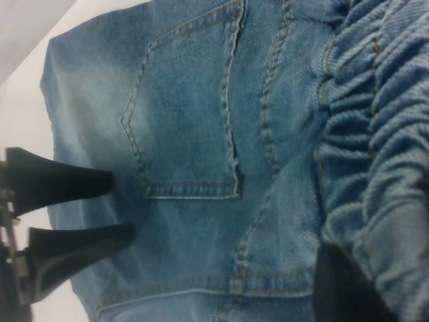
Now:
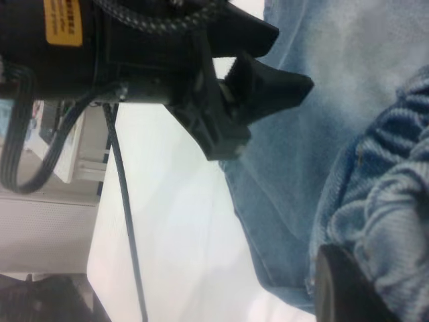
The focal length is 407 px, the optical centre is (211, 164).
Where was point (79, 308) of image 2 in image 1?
out of view
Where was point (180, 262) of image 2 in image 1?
out of view
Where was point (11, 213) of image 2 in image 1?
out of view
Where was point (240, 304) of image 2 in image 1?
out of view
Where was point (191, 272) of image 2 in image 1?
out of view
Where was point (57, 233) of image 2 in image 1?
out of view
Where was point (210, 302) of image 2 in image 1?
out of view
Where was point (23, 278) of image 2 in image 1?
out of view
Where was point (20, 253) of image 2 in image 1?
out of view
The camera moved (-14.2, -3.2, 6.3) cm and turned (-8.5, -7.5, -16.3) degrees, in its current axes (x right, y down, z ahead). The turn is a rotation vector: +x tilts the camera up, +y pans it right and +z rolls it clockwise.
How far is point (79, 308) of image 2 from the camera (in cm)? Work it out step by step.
Match in image 1: out of view, so can't triangulate
Depth by eye ≈ 262.1 cm
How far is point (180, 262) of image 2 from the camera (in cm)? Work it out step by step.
Match in image 1: out of view, so can't triangulate
Depth by eye ≈ 53.5 cm
